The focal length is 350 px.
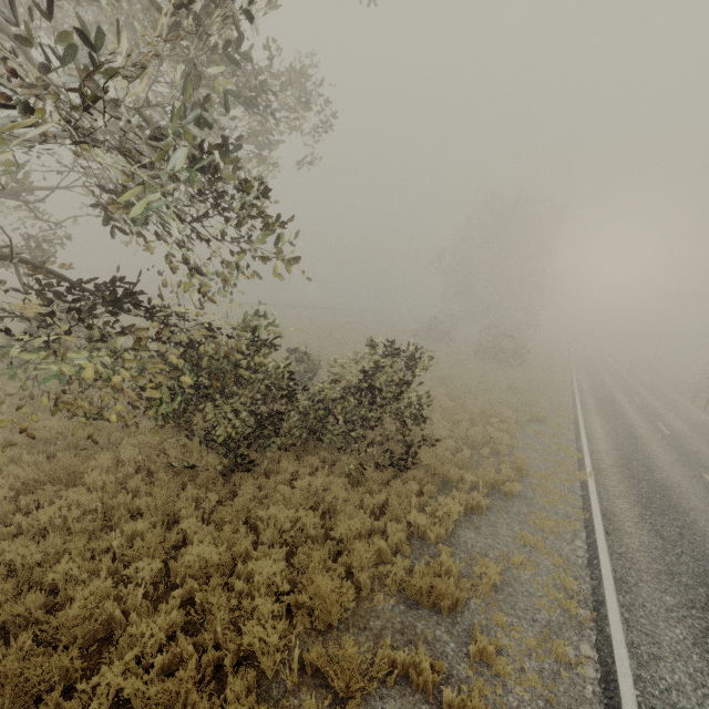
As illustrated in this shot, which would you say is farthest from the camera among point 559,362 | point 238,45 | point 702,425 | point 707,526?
point 559,362

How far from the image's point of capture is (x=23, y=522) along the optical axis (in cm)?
591

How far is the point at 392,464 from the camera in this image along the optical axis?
32.0 feet

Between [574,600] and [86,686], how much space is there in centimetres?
732

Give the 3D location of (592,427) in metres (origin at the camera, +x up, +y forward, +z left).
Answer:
(-3.35, 16.39, -10.99)

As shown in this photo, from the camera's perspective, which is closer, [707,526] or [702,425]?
[707,526]

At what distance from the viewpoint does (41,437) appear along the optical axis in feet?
27.9

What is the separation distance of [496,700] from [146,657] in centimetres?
439

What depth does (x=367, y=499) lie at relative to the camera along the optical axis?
26.5 ft

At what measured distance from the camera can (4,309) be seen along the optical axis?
5.58 metres

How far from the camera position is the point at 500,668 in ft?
15.6

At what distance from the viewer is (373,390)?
10039mm

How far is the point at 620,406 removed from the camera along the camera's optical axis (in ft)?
70.3

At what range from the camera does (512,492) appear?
9352mm

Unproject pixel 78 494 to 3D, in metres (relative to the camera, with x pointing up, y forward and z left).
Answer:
(-2.50, 6.33, 4.94)

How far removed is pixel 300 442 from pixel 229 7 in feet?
27.1

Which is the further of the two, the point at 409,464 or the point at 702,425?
the point at 702,425

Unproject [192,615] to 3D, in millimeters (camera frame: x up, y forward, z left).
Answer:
(-3783, 5141, 2353)

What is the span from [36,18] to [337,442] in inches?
520

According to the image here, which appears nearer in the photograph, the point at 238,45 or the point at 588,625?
the point at 238,45

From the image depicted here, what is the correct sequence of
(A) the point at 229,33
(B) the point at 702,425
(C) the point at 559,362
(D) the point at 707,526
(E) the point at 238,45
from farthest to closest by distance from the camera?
(C) the point at 559,362
(B) the point at 702,425
(D) the point at 707,526
(A) the point at 229,33
(E) the point at 238,45

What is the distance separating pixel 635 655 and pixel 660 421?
1858cm
